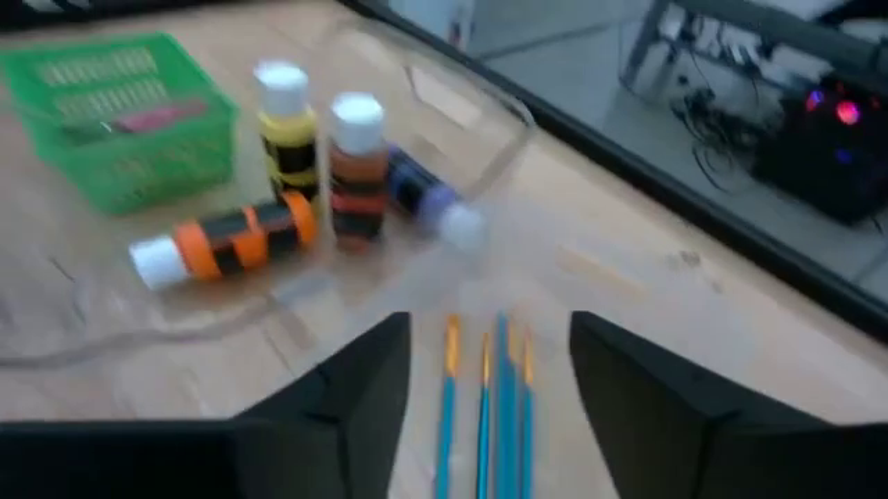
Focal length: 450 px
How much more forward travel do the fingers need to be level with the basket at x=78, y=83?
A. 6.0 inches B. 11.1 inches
B

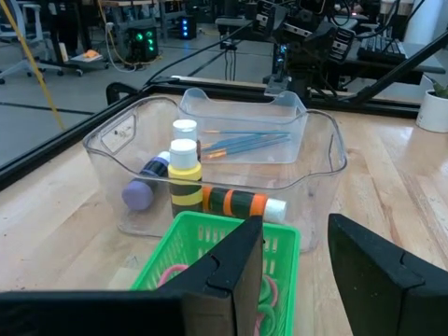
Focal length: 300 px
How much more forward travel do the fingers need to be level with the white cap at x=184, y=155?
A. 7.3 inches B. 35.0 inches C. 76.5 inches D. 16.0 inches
A

